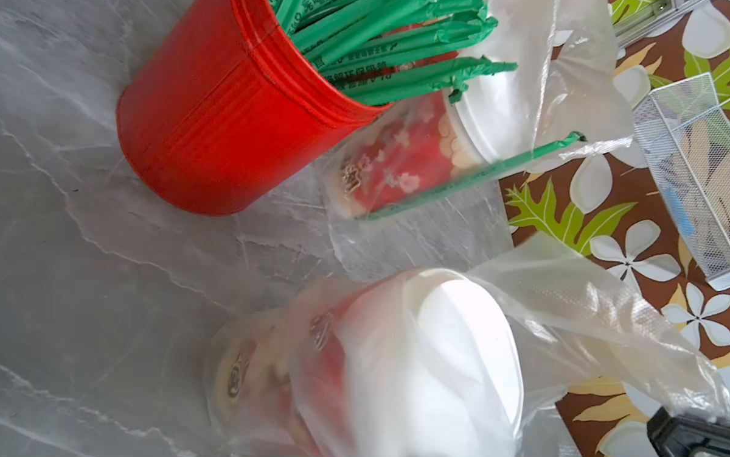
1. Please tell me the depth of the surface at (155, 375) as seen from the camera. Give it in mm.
256
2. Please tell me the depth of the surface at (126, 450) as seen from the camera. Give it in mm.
234
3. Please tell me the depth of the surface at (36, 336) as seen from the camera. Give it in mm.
227
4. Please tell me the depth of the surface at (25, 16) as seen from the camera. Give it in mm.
278
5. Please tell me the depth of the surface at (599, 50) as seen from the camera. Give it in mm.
308
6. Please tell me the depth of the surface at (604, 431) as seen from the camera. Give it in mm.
631
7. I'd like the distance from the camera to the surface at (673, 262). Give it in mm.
602
